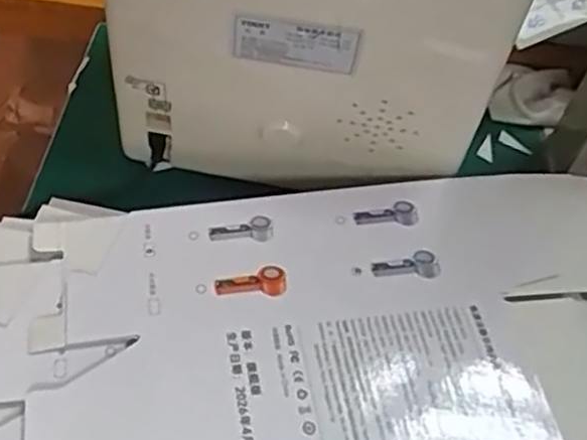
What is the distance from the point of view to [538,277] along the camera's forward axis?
0.363m

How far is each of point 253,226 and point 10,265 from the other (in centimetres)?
12.1

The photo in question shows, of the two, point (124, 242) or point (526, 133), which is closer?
point (124, 242)

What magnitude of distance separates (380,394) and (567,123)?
232 mm

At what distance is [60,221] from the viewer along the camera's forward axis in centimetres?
36.5

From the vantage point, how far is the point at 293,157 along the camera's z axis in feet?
1.333

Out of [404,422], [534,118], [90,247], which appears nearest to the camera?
[404,422]

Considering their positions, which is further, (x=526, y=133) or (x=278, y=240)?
(x=526, y=133)

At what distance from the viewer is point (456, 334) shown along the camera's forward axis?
0.341 m

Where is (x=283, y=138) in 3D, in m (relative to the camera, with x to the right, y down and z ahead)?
(-0.006, -0.044, 0.395)

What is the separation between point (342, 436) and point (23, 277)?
0.161m

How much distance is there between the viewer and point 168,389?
0.320m

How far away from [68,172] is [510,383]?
25.8cm

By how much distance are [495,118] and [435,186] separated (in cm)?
11.8

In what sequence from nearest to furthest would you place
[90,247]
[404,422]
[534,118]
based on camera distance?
[404,422], [90,247], [534,118]

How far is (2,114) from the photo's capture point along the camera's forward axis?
98.9 centimetres

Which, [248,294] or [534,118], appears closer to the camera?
[248,294]

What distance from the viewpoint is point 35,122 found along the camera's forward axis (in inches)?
38.69

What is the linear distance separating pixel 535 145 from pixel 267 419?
0.868 ft

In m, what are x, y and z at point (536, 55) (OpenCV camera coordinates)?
(0.154, -0.107, 0.498)

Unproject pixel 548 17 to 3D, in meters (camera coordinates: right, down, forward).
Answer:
(0.133, -0.108, 0.407)

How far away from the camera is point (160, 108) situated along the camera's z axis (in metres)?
0.391

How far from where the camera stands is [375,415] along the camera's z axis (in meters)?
0.320
